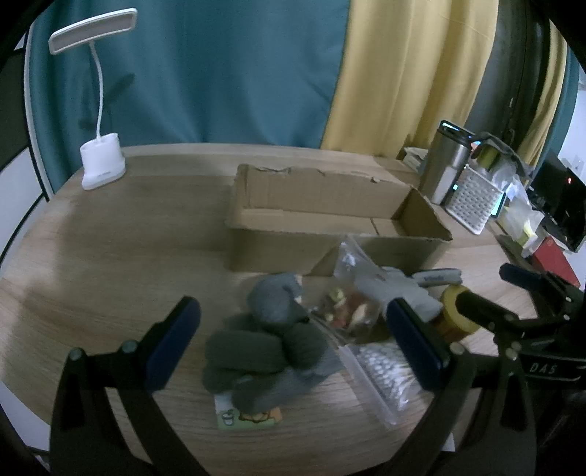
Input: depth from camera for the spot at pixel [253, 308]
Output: 17.1 cm
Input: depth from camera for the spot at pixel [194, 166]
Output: 38.9 cm
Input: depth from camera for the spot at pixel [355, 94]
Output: 42.3 cm
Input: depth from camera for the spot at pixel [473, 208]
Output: 34.4 cm
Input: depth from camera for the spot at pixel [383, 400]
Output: 14.4 cm
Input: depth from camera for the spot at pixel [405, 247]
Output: 21.0 cm
